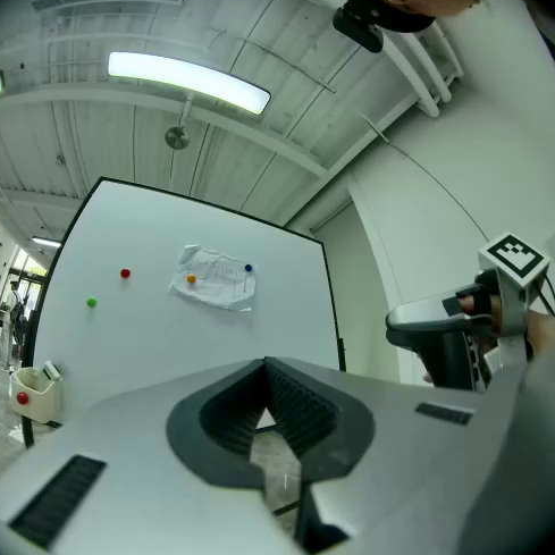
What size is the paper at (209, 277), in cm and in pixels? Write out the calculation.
True size ≈ 30.0 cm
Edges: (177, 267), (254, 291)
Apparent size = √((254 − 177)² + (291 − 267)²) = 81 px
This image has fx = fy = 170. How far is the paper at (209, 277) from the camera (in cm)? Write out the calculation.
Depth = focal length × true size / apparent size = 170 × 30.0 / 81 = 63.0 cm
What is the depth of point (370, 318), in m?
1.311
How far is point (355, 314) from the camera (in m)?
1.446
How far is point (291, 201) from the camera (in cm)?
201.7
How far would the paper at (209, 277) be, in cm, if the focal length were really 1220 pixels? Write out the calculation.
Depth = focal length × true size / apparent size = 1220 × 30.0 / 81 = 451.9 cm
